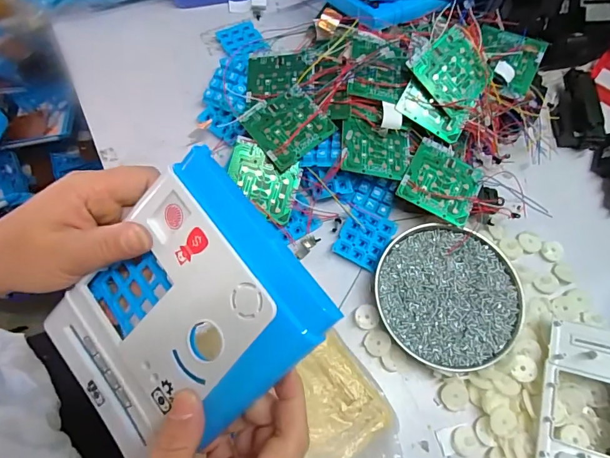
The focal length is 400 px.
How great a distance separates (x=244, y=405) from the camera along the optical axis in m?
0.22

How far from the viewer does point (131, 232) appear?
21.9 cm

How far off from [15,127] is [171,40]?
1.492 ft

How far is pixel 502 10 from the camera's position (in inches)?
18.56

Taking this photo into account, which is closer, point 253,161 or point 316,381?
point 316,381

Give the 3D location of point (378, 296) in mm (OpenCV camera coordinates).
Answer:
(70, 64, 377)

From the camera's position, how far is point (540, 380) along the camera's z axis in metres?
0.35

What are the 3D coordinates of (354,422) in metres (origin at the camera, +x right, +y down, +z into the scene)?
(0.040, 0.157, 0.320)

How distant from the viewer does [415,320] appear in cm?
37.4

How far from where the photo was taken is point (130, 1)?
51.6 cm

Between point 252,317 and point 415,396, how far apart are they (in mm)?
226

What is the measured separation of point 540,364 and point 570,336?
0.04 metres

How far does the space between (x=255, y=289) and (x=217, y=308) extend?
0.03m

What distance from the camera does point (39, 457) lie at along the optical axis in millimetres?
276

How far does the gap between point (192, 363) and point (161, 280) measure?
0.180 ft

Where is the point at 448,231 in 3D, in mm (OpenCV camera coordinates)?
(145, 2, 399)

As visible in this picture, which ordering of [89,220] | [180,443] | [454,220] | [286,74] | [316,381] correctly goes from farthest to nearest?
1. [286,74]
2. [454,220]
3. [316,381]
4. [89,220]
5. [180,443]

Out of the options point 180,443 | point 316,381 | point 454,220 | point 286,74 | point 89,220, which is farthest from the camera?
point 286,74

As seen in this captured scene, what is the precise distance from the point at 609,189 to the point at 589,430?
259 millimetres

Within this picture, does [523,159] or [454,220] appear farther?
[523,159]

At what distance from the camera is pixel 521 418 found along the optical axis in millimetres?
339

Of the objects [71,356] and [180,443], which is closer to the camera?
[180,443]

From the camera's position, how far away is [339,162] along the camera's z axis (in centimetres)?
38.6
